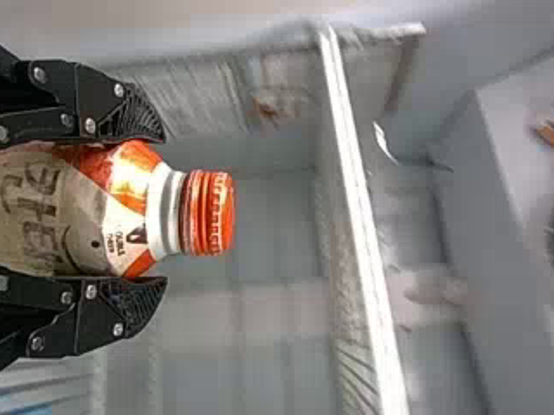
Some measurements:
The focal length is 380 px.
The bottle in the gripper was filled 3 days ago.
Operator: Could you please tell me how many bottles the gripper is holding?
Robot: Just one
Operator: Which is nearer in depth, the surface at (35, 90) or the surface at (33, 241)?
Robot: the surface at (35, 90)
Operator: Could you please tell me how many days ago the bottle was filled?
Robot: 3 days ago
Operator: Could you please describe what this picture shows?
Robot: A black gripper is holding a bottle with an orange-red cap on its side, in front of a blurry, pale grey compartment with a light-coloured divider.
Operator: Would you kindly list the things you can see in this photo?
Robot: I can see a bottle with an orange-red cap, a black gripper, and a pale grey container-like structure with a light-coloured divider.
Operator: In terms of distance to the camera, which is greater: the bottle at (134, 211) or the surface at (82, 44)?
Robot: the surface at (82, 44)
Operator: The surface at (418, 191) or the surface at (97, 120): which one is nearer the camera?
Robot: the surface at (97, 120)
